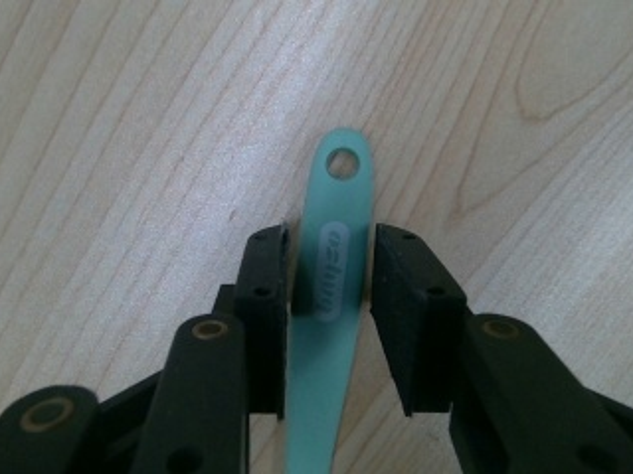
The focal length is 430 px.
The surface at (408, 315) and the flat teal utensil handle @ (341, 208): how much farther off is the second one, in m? That's about 0.031 m.
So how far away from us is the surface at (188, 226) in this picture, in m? I'd say 0.112 m.
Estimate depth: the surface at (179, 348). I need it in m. The camera is 0.063 m from the surface at (179, 348).
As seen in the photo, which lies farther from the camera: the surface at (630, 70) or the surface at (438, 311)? The surface at (630, 70) is the farther one.
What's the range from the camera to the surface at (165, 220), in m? I'd estimate 0.112 m.
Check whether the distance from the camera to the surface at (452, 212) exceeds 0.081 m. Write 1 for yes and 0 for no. 1
